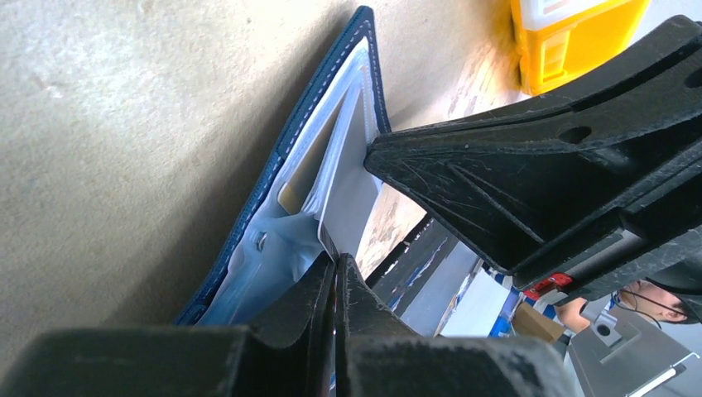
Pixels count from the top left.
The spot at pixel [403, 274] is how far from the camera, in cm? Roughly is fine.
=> Around 33 cm
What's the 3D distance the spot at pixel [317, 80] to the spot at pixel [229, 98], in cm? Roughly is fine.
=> Around 3 cm
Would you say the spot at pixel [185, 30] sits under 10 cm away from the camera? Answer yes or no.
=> Yes
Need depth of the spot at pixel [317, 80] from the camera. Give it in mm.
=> Around 112 mm
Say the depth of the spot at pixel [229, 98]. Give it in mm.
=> Around 96 mm
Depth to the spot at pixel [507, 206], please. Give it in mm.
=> Around 143 mm
